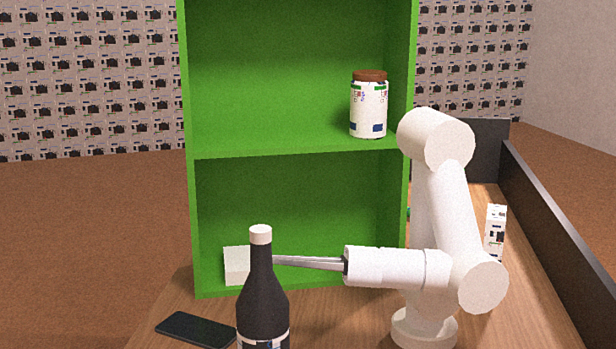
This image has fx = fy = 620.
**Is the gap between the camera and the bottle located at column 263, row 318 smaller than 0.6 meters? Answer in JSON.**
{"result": false}

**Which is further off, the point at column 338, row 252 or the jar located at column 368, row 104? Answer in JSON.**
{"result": "point at column 338, row 252"}

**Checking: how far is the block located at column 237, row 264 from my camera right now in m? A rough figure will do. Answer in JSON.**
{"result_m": 1.3}

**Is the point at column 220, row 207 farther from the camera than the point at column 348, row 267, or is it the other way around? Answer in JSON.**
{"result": "point at column 220, row 207"}

